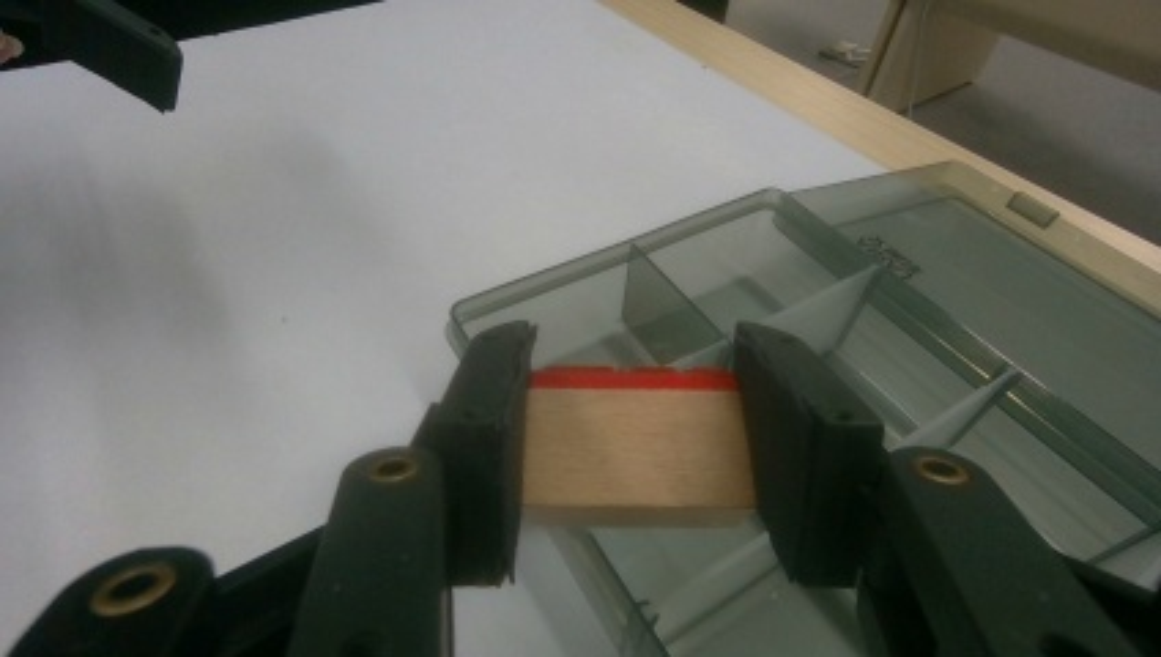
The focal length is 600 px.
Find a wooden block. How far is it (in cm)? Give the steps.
Location: (633, 433)
Opposite edges: (639, 370), (639, 524)
Size in the image = 524 - 370 = 154 px
Physical size ≈ 2.1 cm
Depth = focal length · physical size / size in the image = 600 · 2.1 / 154 = 8.2 cm
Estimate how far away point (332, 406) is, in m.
0.20
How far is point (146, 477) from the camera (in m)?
0.18
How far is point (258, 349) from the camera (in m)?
0.21
